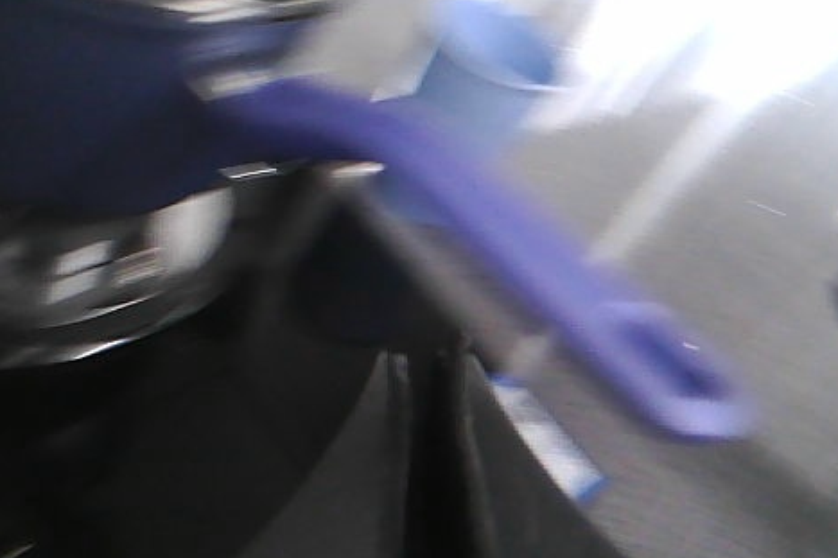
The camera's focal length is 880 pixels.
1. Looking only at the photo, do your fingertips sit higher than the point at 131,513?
yes
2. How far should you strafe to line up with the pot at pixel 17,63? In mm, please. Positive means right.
-113
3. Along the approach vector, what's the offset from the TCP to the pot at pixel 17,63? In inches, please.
5.9
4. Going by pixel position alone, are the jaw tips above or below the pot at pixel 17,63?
below
